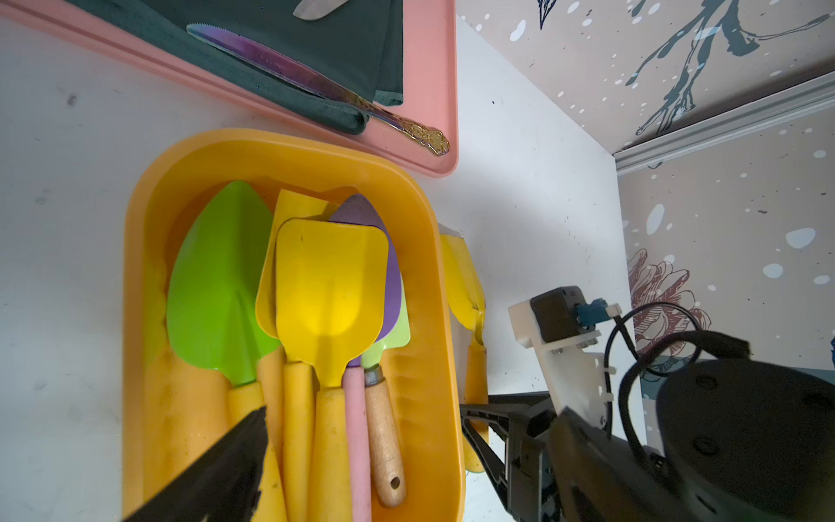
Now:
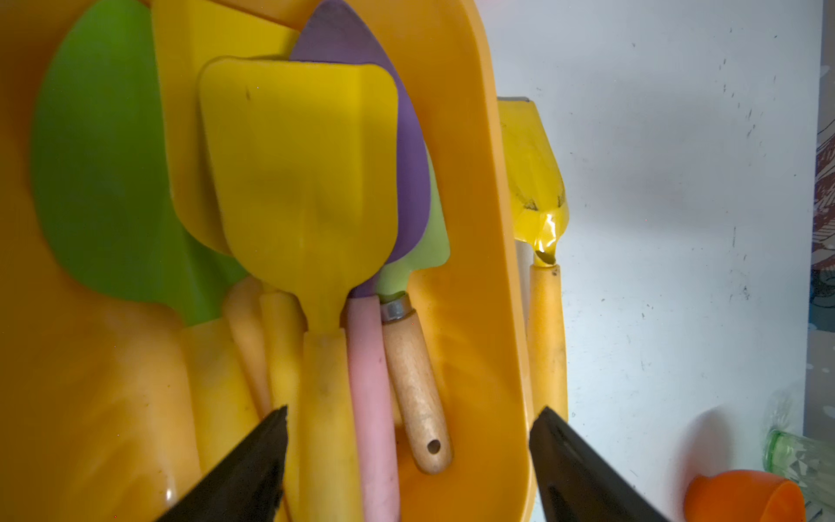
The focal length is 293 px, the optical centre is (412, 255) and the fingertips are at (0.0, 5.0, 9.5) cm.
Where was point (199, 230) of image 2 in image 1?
[264, 321]
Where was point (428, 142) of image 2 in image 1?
[401, 270]
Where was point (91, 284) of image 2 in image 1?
[182, 356]
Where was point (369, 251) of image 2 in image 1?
[362, 335]
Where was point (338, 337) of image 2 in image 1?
[341, 393]
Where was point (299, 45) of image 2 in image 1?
[336, 215]
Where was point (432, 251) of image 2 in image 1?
[399, 336]
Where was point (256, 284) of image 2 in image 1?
[282, 358]
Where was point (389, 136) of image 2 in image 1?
[385, 268]
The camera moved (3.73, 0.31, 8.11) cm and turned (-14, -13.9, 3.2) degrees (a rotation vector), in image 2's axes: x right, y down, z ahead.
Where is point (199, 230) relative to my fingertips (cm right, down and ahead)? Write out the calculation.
Match in image 1: (264, 321)
Lens distortion: small
With the camera's turn undone = (264, 321) rotated by (14, 13.9, -3.2) degrees = (349, 251)
Parallax in x = 349 − 199 = 150 px
Pixels from centre = 349 − 412 = -63 px
Depth = (focal length × move right − pixels from centre × move ahead) ÷ parallax = (293 × 3.73 − (-63) × 8.11) ÷ 150 = (1092.89 − (-510.93)) ÷ 150 = 1603.82 ÷ 150 = 10.7 cm
Right of the camera = (x − centre x) × depth ÷ focal length = (199 − 412) × 10.7 ÷ 293 = -7.8 cm
Down from the camera = (y − centre y) × depth ÷ focal length = (230 − 255) × 10.7 ÷ 293 = -0.9 cm
From the fingertips = (right, down, depth) − fingertips = (-7.8, -0.9, 10.7) − (0.0, 5.0, 9.5) = (-7.8, -5.9, 1.2) cm
Between the fingers? no
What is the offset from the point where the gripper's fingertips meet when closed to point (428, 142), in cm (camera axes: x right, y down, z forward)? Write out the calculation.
Match in image 1: (401, 270)
Lens distortion: small, but non-square pixels can throw off triangulation
Estimated depth ≈ 14.1 cm
Right of the camera ≈ 0.8 cm
Down from the camera ≈ -5.1 cm
From the fingertips = (right, down, depth) − fingertips = (0.8, -5.1, 14.1) − (0.0, 5.0, 9.5) = (0.8, -10.1, 4.6) cm
Between the fingers? no
